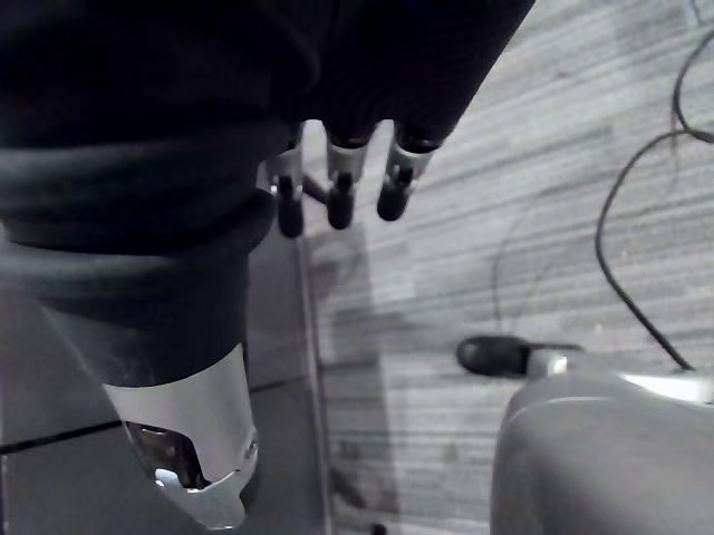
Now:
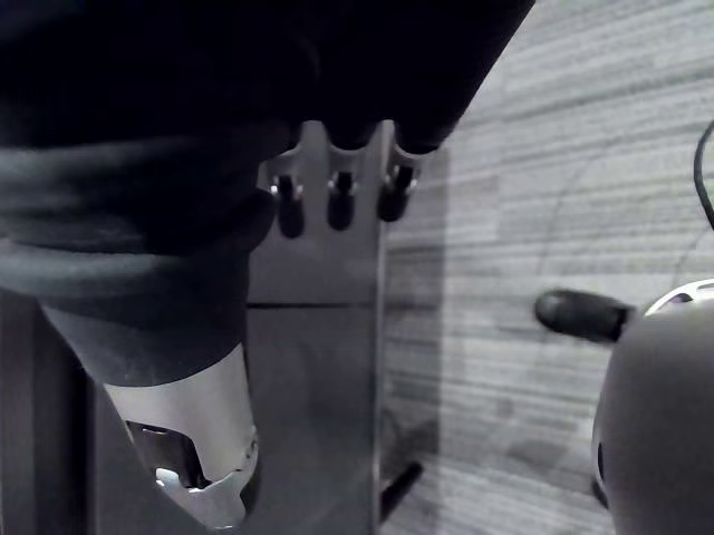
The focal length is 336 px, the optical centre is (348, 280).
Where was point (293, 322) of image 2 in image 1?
hidden
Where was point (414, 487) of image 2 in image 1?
out of view
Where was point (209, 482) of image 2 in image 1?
on the gripper
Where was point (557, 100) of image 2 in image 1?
[443, 177]
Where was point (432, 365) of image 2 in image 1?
[379, 420]
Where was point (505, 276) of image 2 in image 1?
[428, 329]
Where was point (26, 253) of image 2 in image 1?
on the gripper
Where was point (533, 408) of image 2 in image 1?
[473, 449]
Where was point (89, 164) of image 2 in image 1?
on the gripper
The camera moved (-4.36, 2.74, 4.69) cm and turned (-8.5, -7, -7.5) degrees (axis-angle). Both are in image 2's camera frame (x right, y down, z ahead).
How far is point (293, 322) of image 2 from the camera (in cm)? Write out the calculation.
Match in image 1: hidden, so can't triangulate
Estimated depth ~ 31.0 cm
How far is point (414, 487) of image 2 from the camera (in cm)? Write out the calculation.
Match in image 1: out of view, so can't triangulate
Estimated depth ~ 61.0 cm
